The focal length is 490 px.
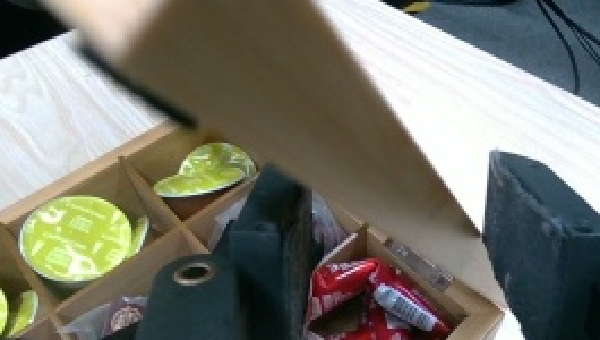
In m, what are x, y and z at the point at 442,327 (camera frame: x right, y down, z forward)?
(0.067, 0.073, 0.225)

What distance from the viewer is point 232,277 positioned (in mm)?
69

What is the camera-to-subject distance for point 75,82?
1.607 ft

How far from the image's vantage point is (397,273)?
0.797 feet

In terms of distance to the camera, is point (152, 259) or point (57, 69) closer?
point (152, 259)

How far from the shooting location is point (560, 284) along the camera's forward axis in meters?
0.067

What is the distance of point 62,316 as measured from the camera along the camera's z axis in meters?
0.244

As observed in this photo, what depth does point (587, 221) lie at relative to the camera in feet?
0.223

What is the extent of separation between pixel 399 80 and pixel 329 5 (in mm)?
156

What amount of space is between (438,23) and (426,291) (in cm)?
154.0

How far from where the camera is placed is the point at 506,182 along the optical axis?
0.277 feet

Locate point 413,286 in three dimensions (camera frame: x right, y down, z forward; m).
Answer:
(0.056, 0.057, 0.239)

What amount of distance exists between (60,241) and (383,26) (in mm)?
375

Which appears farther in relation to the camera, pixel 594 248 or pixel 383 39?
pixel 383 39

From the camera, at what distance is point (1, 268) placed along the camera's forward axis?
0.954ft

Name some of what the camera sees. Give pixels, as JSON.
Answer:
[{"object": "lid", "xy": [252, 64]}]

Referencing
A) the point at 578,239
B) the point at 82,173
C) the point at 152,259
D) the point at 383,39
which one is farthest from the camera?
the point at 383,39

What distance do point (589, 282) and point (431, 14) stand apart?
1728 mm
